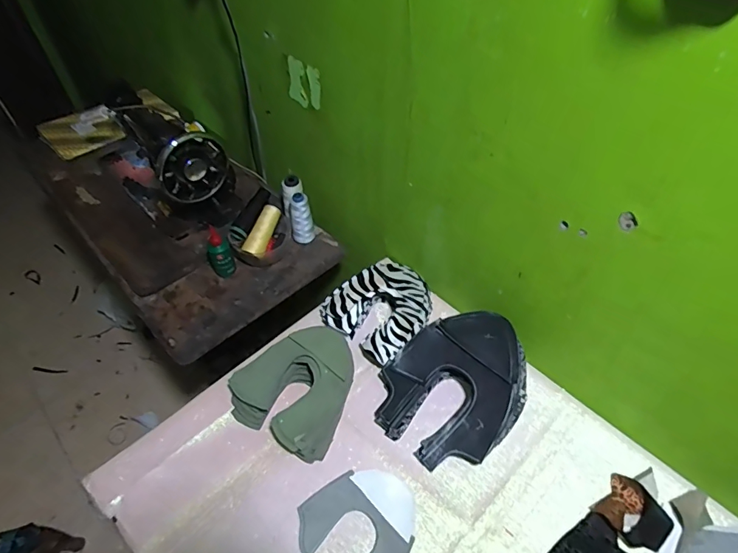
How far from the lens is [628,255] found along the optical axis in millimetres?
524

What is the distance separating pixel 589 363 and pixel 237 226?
67.5 centimetres

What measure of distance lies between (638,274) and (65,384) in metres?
1.84

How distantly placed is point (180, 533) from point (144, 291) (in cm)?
45.5

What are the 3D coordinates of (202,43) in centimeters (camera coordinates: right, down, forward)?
(-41.2, -57.7, 111.3)

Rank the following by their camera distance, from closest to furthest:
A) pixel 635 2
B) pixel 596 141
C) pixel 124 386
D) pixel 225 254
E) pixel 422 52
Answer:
1. pixel 635 2
2. pixel 596 141
3. pixel 422 52
4. pixel 225 254
5. pixel 124 386

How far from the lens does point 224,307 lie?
2.849 feet

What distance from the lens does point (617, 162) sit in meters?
0.48

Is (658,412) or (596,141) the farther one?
(658,412)

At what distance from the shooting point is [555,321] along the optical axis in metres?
0.67

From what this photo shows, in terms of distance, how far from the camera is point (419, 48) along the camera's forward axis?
23.41 inches

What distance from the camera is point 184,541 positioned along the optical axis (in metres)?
0.61

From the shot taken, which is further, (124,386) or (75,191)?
(124,386)

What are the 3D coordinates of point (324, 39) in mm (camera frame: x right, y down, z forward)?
(-74, -398, 755)

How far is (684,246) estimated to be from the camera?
47.3 cm

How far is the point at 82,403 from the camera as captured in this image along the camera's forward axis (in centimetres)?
159.1

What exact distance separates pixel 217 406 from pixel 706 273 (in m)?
0.68

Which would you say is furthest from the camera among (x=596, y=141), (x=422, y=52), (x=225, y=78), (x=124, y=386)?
(x=124, y=386)

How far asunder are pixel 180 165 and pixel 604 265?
0.72 meters

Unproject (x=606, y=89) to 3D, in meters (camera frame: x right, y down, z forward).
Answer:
(0.235, -0.185, 0.444)

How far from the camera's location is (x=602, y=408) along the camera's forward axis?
699 mm

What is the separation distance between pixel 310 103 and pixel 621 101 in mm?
567
